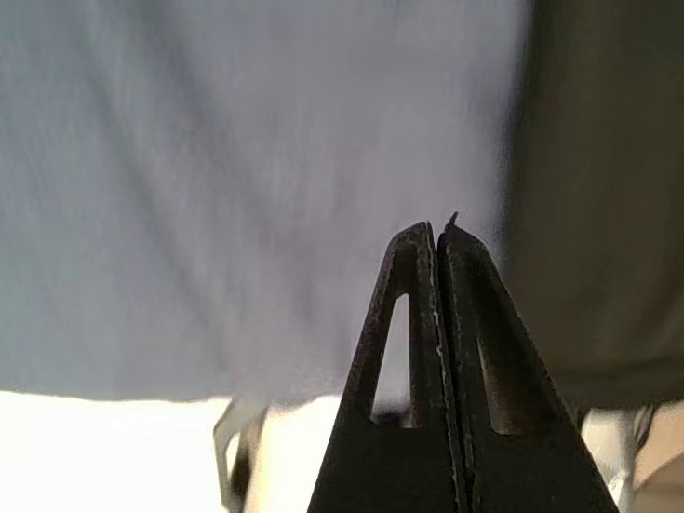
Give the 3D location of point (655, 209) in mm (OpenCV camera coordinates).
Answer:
(121, -18, 225)

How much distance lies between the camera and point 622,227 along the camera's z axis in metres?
0.227

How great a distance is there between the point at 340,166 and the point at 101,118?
0.247 feet

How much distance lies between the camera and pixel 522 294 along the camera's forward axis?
0.788 ft

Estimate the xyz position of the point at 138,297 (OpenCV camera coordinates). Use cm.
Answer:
(-7.3, 1.5, 22.1)

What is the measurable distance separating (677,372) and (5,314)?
0.290 meters

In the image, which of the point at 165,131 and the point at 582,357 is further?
the point at 582,357

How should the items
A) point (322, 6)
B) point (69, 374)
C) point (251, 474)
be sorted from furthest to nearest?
point (251, 474) → point (69, 374) → point (322, 6)

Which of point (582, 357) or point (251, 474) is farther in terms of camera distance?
point (251, 474)

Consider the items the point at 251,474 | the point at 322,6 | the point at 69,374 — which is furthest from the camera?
the point at 251,474

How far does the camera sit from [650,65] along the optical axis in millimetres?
200

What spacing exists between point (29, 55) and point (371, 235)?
12.1 cm

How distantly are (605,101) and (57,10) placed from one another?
17.3cm

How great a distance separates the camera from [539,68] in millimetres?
195

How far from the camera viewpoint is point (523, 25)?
7.60 inches

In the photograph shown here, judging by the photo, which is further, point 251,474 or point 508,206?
point 251,474

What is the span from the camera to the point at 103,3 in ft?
0.569

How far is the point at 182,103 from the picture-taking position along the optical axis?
18.6 cm

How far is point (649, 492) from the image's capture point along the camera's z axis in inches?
44.95

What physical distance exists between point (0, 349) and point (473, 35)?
214 mm

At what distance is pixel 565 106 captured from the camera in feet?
0.660

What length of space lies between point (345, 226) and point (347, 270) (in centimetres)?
1.8

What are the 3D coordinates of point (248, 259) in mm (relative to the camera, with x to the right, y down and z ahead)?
(-32, 1, 212)
